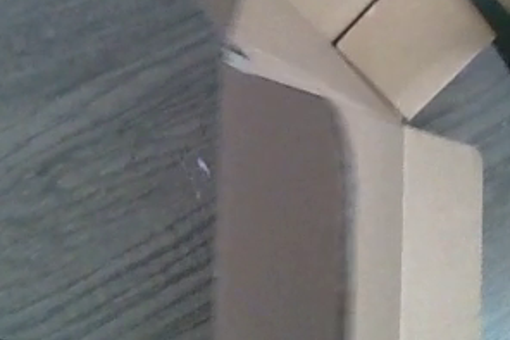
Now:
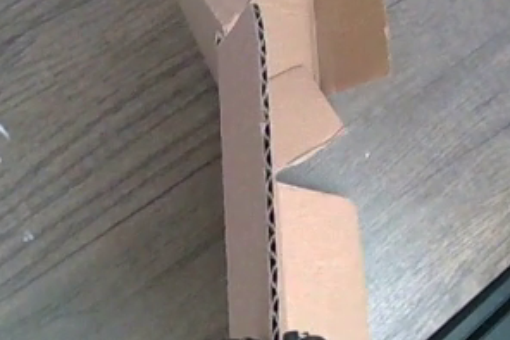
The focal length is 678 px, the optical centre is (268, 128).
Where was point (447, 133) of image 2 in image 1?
out of view
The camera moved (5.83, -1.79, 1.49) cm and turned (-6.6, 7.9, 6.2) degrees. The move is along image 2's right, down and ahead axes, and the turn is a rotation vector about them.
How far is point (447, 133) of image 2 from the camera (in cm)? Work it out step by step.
Match in image 1: out of view, so can't triangulate
Depth ≈ 47.0 cm
